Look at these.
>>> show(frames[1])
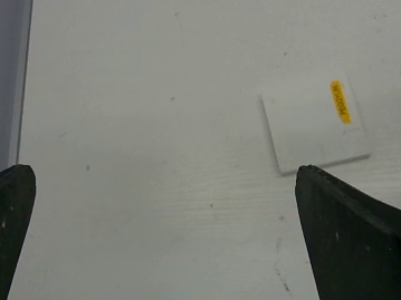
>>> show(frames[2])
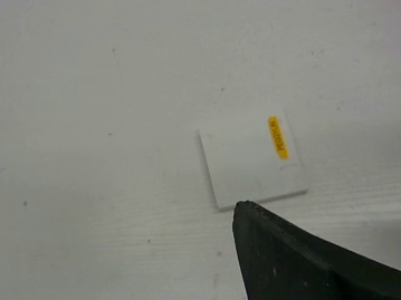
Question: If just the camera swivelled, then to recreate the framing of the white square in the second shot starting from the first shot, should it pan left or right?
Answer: right

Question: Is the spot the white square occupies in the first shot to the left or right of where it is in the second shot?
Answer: right

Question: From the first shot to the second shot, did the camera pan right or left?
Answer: right

